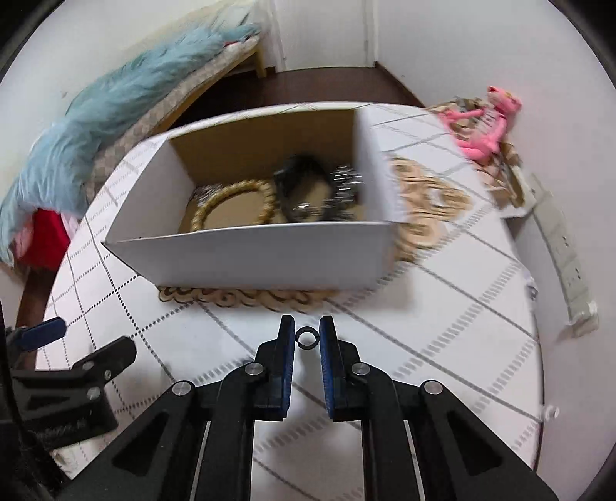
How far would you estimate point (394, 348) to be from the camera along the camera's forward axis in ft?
0.441

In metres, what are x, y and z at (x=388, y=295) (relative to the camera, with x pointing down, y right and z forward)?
(0.022, 0.055, 0.152)

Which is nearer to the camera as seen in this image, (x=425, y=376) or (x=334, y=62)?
(x=425, y=376)

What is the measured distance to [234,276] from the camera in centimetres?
14.5

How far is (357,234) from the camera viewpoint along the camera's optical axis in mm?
102

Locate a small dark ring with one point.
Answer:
(306, 337)

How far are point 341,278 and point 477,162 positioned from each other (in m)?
0.709

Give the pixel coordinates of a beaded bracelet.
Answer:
[231, 206]

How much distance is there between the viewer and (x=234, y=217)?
0.649ft

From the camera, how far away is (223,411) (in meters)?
0.053

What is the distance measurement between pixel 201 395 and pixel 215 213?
173mm

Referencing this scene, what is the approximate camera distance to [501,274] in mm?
146

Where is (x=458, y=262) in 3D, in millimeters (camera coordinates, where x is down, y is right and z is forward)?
(0, 117, 157)

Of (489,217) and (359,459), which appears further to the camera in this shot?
(489,217)

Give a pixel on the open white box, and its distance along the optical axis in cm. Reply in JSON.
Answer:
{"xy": [254, 258], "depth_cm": 12.4}

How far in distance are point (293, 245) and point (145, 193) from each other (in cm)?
13.8

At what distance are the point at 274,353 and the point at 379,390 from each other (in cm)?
4.2

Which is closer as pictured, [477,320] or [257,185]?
[477,320]

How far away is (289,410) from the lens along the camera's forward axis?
0.123 meters

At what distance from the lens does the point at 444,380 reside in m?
0.118
